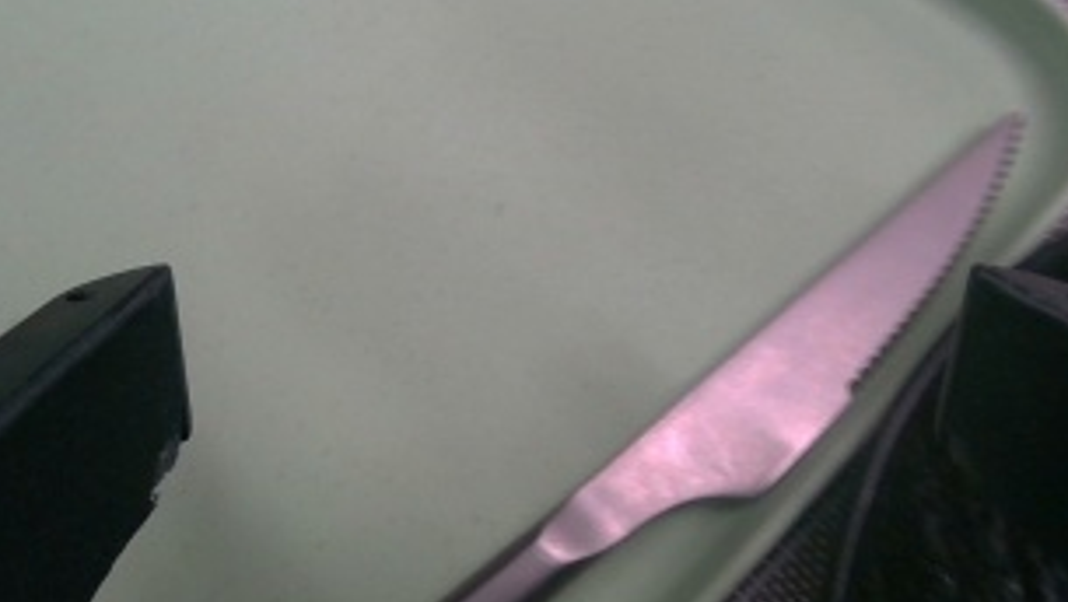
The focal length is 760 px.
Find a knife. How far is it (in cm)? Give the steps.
Location: (730, 439)
Edge pixels: (695, 390), (772, 480)
Span in the image = √((772 − 695)² + (480 − 390)²) = 118 px
Physical span ≈ 2.1 cm
Depth = focal length × physical span / span in the image = 760 × 2.1 / 118 = 13.5 cm
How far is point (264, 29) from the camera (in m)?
0.18
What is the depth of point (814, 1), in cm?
17.7
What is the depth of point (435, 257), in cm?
16.1
